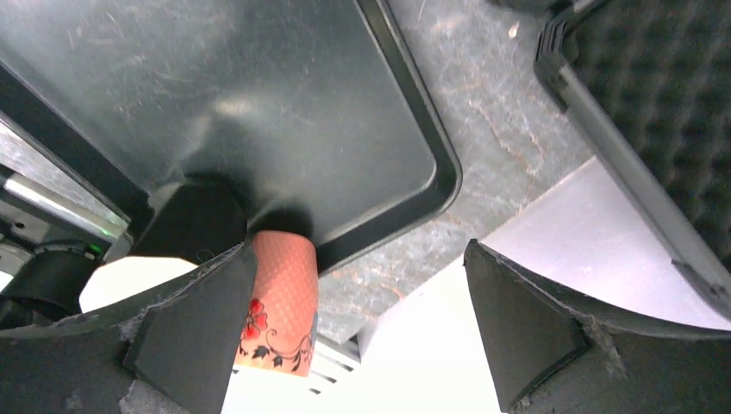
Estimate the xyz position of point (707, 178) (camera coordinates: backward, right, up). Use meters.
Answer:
(-0.214, 0.199, 0.017)

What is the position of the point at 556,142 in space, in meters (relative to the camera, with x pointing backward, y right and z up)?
(-0.325, 0.169, 0.057)

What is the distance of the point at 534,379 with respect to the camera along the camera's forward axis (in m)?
0.09

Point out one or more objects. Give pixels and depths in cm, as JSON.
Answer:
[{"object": "black tray", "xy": [258, 103], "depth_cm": 26.8}, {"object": "peach flowered cup", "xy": [280, 301], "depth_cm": 26.5}]

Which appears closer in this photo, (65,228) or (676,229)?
(676,229)

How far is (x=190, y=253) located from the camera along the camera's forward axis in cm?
20.4

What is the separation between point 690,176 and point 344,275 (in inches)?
10.91

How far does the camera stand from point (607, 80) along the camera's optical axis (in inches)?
8.81

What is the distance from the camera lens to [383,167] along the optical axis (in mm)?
312

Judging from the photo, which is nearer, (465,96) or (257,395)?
(465,96)

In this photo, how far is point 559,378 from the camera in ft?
0.26

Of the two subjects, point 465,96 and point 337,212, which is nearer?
point 465,96

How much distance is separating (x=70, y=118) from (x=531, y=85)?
339mm

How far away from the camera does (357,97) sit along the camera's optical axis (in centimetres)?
27.6

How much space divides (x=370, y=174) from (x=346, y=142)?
36 mm

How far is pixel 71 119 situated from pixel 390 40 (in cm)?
22.7

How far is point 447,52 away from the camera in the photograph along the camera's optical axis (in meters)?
0.27

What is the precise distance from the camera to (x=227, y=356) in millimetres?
116
